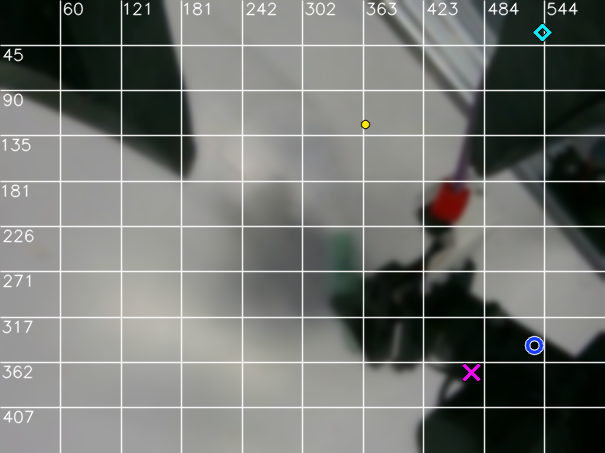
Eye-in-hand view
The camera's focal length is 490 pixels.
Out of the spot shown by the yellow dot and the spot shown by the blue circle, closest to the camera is the spot shown by the blue circle.
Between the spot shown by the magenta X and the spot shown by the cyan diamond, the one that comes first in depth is the spot shown by the cyan diamond.
